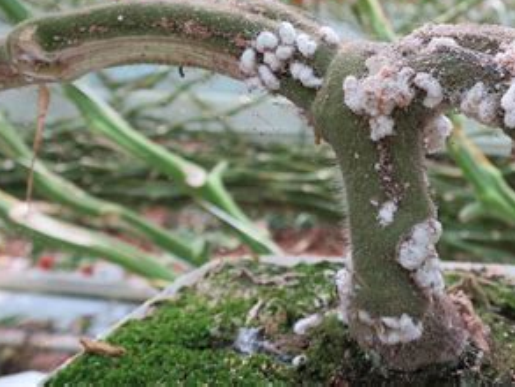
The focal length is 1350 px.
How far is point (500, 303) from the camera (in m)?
0.317
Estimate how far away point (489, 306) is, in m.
0.314
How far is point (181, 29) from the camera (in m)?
0.262
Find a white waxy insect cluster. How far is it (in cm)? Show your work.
Pixel: (387, 92)
Endpoints: (345, 102), (438, 83)
Apparent span = √((438 − 345)² + (102 − 83)²) = 95 px
Physical span ≈ 1.7 cm
Distance = focal length × physical span ÷ apparent span = 1350 × 1.7 ÷ 95 = 24.2 cm
